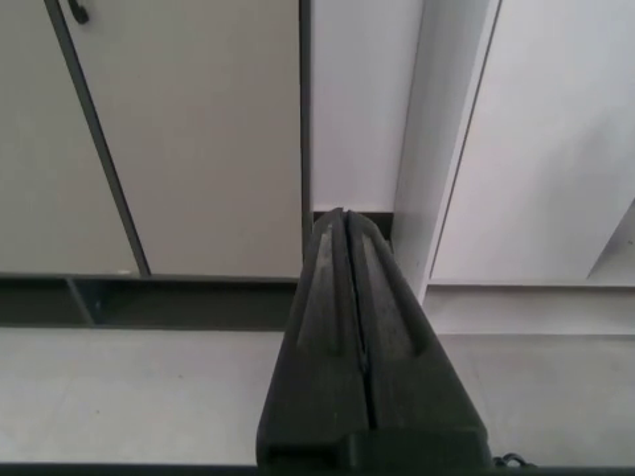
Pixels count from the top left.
<question>How far are the point at [463, 317] and the point at [262, 180] from each other? (in centimeters) Round it.</question>
<answer>42</answer>
<question>How far does the point at [240, 36] lie from the point of view of this shot? (in centimeters) Round it.</question>
<answer>42</answer>
<question>Tell me how far into the scene the point at [262, 180] sits, measured from the camera. (in centimeters) Round it.</question>
<answer>52</answer>
<question>What's the spatial distance between the point at [240, 36] and the point at [568, 23]? (in centimeters) Round it.</question>
<answer>31</answer>
<question>How far off is the point at [463, 317] from whoever took this picture? (in centimeters) Round it.</question>
<answer>72</answer>
<question>how far between the point at [461, 113] and the point at [625, 191]
(in centimeters) Round it.</question>
<answer>24</answer>
<question>Say the depth of the point at [461, 113]. (in centimeters) Round it.</question>
<answer>47</answer>
